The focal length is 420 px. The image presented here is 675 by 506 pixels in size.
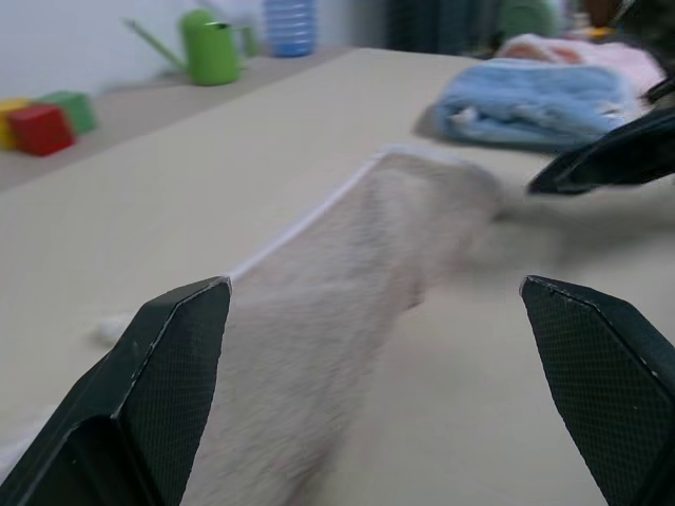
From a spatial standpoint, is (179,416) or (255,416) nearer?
(179,416)

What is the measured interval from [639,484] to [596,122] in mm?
346

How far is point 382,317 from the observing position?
0.201 metres

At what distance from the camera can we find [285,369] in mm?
178

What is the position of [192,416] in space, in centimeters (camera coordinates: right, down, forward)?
(-2.6, 3.0, 7.6)

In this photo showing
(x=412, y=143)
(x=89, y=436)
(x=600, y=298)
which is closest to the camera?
(x=89, y=436)

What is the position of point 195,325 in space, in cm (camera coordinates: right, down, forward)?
(-2.7, 1.3, 8.0)

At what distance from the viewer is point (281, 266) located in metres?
0.239

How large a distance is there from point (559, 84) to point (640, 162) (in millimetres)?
231

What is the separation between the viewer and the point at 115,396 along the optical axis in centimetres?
5.7

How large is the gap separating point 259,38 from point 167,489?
0.856 meters

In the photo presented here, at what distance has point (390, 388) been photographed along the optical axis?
6.69 inches

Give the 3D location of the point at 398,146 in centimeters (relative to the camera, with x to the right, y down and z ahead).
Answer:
(5.5, -9.8, 37.7)

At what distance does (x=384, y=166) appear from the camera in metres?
0.344

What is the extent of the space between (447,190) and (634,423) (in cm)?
25.6

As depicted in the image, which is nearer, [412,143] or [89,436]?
[89,436]

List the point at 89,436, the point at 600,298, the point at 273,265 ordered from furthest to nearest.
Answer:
the point at 273,265
the point at 600,298
the point at 89,436

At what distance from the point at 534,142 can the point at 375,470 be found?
321 mm

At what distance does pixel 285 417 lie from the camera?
0.161 meters

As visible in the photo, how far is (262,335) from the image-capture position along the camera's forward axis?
0.630ft

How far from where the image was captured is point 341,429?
15.7cm

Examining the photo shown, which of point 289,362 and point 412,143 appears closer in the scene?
point 289,362
